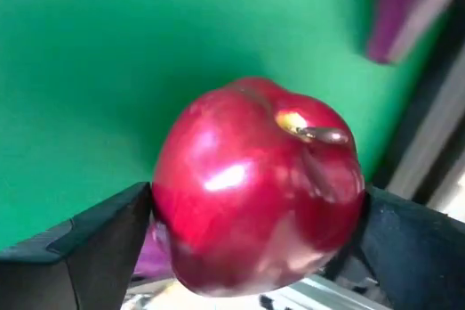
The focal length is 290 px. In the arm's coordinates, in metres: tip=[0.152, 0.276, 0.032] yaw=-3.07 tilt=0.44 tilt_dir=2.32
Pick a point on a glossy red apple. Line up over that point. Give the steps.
Glossy red apple: at (256, 185)
Spot straight below the gripper: (257, 199)
Gap right in the image ≈ -0.009 m
Gap up in the image ≈ 0.028 m
Image right, in the arm's axes = (cos(yaw), sin(yaw)) = (cos(-3.07), sin(-3.07)) = (-0.997, -0.072)
Image up, in the arm's axes = (-sin(yaw), cos(yaw)) = (0.072, -0.997)
Move = gap right × image right + gap up × image up = -0.009 × (-0.997, -0.072) + 0.028 × (0.072, -0.997) = (0.011, -0.027) m
Goal = tip + move = (0.152, 0.276) + (0.011, -0.027) = (0.163, 0.249) m
Distance to move = √(0.011² + (-0.027)²) = 0.029 m
Lined up before moving (within 0.02 m)? 0.029 ≥ 0.02, so no
